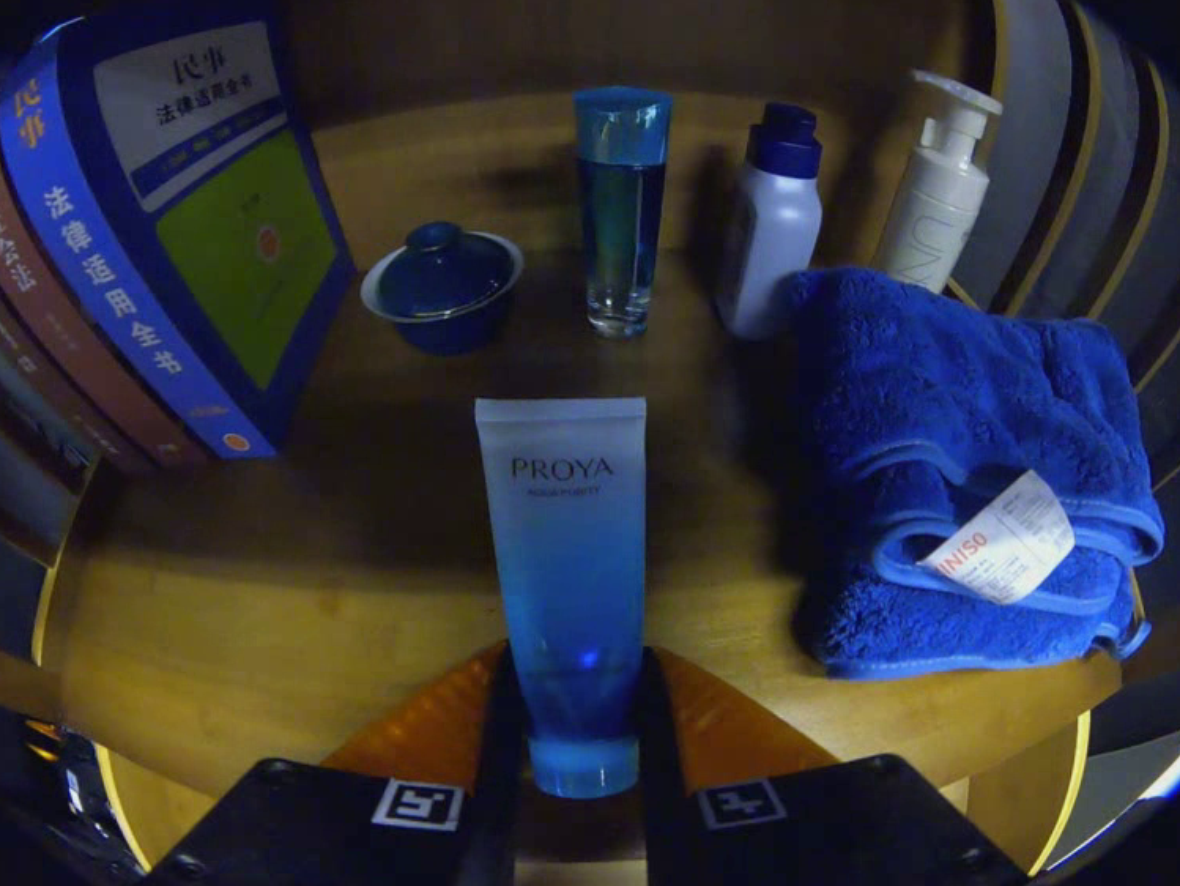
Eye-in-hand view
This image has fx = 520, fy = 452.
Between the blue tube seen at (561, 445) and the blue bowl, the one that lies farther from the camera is the blue bowl.
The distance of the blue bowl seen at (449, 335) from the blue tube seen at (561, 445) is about 160 mm.
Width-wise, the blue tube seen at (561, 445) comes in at 31 mm.
